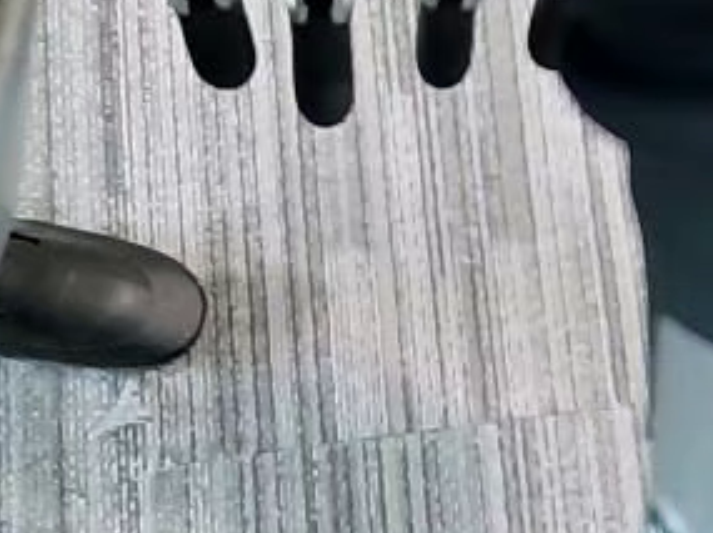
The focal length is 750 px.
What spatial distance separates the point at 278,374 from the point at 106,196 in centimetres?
13.3

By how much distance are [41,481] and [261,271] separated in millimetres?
151

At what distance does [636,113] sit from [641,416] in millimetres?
459

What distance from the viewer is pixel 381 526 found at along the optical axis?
422 mm

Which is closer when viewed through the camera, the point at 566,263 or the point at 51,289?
the point at 51,289

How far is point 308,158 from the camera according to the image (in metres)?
0.442

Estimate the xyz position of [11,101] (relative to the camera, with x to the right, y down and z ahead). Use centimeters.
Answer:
(-5.6, -2.7, 12.8)

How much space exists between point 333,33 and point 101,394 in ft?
0.950

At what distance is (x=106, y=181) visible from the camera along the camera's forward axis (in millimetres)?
412

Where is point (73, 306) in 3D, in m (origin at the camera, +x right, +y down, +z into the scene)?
(-0.131, 0.018, 0.362)

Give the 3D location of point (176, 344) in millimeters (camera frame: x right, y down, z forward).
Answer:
(-90, 39, 391)

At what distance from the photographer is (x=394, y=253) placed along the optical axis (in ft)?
1.464

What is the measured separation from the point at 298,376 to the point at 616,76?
38.0 centimetres

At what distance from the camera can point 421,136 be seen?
46.2cm

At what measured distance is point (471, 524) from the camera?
43.4 centimetres

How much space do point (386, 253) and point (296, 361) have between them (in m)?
0.082

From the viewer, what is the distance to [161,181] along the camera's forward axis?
420mm

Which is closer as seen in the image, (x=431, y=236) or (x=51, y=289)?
(x=51, y=289)

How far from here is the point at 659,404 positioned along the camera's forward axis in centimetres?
7.2

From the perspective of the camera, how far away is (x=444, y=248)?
17.90 inches
